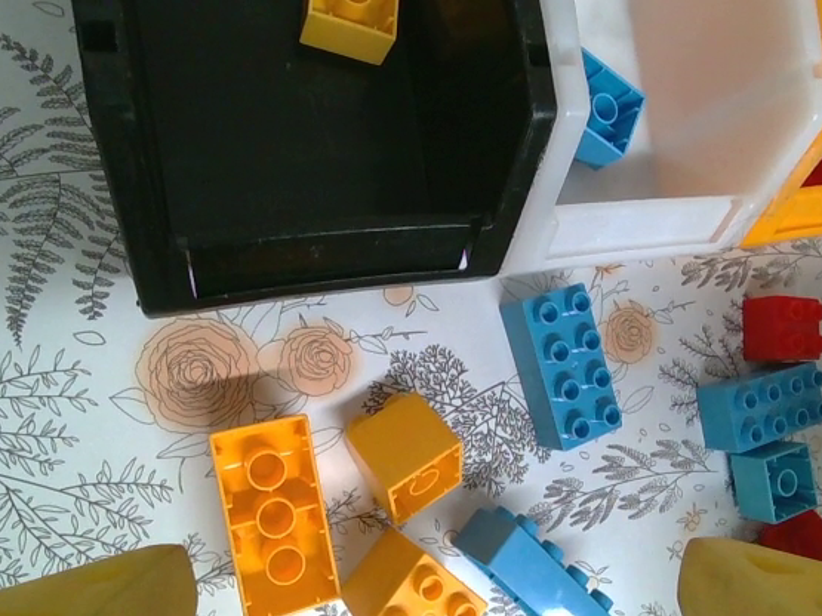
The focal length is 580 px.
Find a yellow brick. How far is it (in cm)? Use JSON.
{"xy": [350, 27], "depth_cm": 20.2}
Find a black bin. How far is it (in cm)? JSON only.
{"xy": [325, 255], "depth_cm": 18.1}
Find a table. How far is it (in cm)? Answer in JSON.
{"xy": [36, 385], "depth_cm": 18.4}
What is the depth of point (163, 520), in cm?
19.6
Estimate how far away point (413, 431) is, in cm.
20.6
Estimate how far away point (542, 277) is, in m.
0.254
